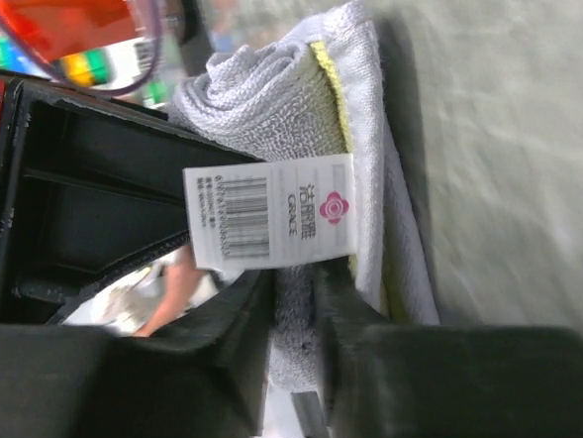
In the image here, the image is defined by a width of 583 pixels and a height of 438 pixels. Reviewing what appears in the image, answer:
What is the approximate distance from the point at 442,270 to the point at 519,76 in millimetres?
58

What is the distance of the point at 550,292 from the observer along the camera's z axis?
77 millimetres

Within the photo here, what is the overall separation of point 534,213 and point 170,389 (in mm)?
72

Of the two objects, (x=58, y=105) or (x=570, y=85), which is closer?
(x=570, y=85)

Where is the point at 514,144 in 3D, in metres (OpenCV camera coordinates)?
(0.044, -0.015, 0.073)

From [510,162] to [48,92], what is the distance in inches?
4.51

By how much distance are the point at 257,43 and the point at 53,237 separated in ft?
0.410

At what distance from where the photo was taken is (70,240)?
12.8 centimetres

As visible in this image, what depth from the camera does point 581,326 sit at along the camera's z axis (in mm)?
73

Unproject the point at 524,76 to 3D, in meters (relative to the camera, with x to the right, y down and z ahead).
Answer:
(0.042, -0.025, 0.067)

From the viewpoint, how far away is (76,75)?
75.08 inches

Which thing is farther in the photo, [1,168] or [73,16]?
[73,16]

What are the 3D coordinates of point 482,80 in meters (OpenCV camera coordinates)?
(0.038, -0.028, 0.075)

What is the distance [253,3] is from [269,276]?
0.419 ft

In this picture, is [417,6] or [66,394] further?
[417,6]

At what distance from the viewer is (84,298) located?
0.125 meters

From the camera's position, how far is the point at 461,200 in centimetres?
9.3

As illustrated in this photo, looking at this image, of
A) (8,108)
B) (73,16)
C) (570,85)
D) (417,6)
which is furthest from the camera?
(73,16)

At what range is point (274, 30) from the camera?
164 mm

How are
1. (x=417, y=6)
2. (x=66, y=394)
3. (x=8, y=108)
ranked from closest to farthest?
(x=66, y=394) → (x=417, y=6) → (x=8, y=108)

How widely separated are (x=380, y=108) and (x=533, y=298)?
5.7cm

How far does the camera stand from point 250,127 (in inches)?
4.52

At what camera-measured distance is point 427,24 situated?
84 millimetres
